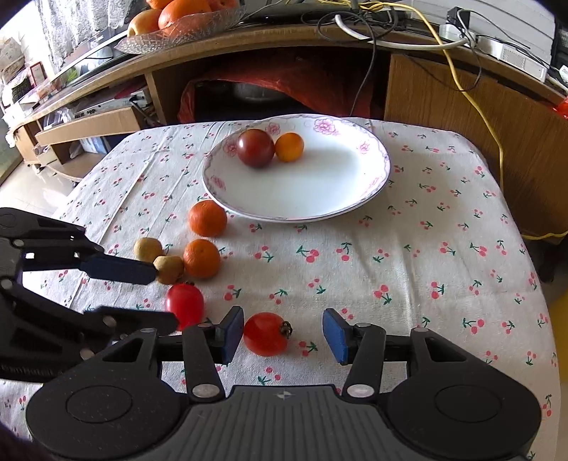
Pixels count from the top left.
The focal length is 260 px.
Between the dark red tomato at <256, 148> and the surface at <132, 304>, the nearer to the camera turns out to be the surface at <132, 304>.
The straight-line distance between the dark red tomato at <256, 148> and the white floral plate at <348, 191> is 10 cm.
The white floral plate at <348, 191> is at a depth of 24 cm.
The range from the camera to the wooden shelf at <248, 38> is 27 cm.
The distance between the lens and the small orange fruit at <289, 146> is 26 cm.
